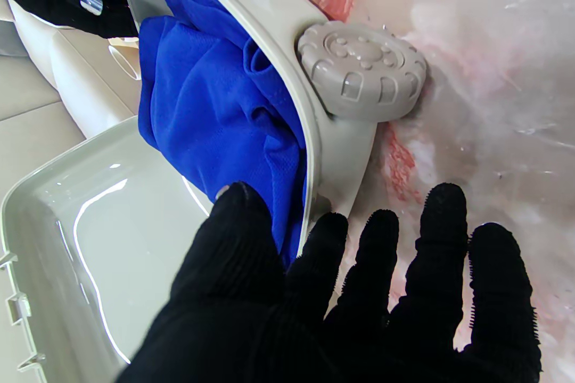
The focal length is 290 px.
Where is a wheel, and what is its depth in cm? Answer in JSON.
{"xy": [362, 68], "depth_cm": 11.7}
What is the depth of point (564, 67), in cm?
9.9
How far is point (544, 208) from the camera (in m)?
0.126
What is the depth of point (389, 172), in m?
0.194
